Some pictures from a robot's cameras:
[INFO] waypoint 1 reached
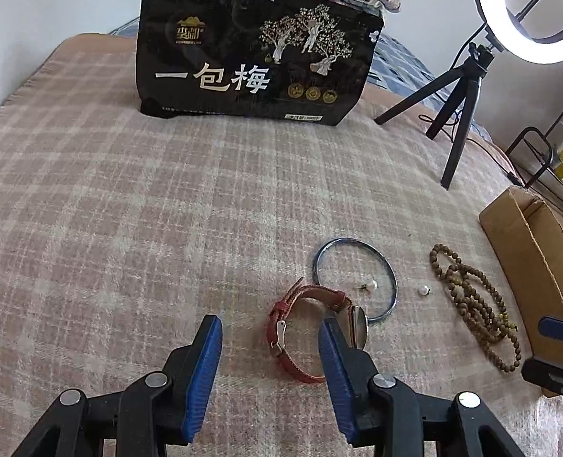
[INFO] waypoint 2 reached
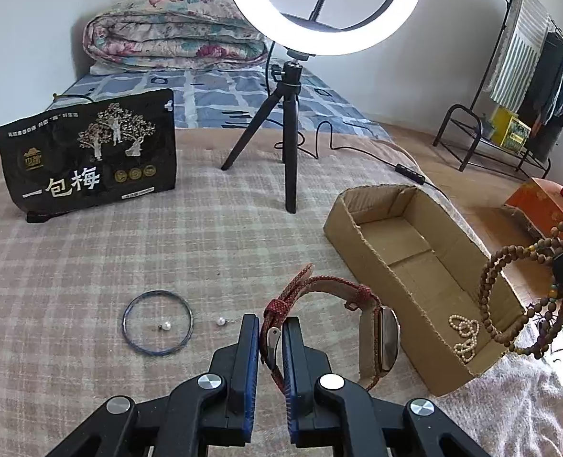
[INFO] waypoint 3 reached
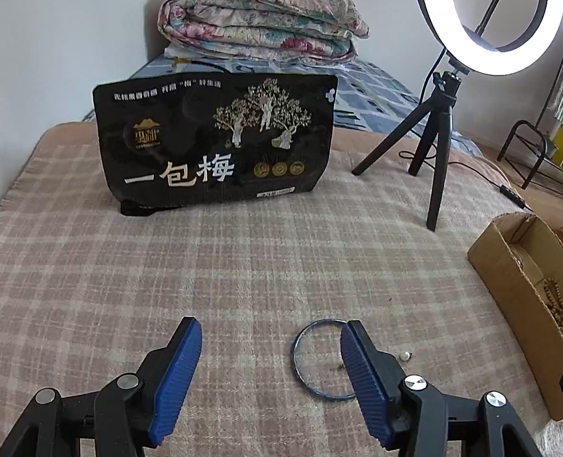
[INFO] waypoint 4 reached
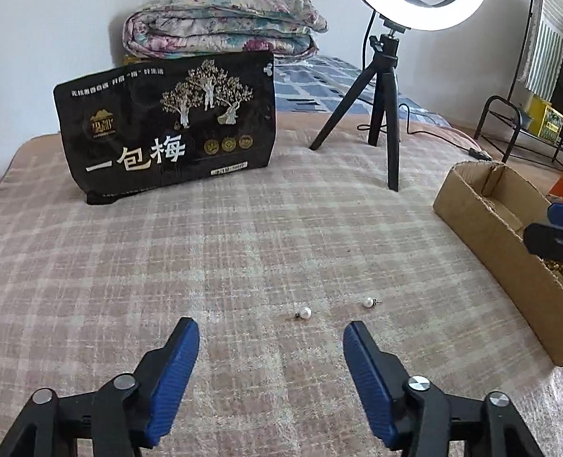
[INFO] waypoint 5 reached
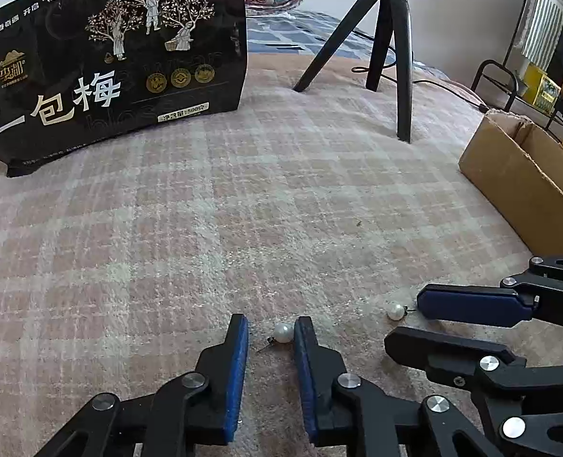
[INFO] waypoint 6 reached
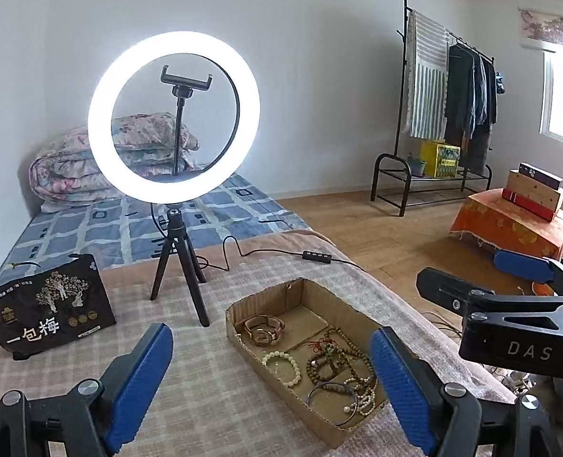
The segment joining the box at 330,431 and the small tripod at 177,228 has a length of 14.7 in.
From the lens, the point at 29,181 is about 32.9 in away.
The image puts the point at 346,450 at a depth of 11.1 in.
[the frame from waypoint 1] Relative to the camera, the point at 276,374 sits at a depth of 6.1 in.
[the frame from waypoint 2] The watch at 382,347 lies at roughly 4.3 in from the camera.
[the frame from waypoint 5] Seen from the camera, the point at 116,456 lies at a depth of 1.8 in.
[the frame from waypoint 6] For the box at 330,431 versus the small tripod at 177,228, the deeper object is the small tripod.
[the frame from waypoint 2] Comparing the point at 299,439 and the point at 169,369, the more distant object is the point at 169,369.
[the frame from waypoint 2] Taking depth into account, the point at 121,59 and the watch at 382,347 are 45.5 in apart.
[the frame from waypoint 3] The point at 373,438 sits 6.5 in from the camera.
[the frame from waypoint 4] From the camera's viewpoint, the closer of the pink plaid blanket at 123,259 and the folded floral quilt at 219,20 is the pink plaid blanket.
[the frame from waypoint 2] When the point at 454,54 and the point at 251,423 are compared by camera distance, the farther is the point at 454,54.
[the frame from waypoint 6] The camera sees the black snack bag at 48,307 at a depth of 14.2 in.
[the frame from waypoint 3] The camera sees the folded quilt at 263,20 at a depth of 32.8 in.
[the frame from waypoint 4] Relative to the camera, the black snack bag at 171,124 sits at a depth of 11.2 in.
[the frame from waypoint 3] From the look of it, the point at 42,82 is 12.8 in from the camera.
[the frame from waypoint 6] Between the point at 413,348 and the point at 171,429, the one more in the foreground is the point at 171,429.
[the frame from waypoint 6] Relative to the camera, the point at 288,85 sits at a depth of 68.9 in.
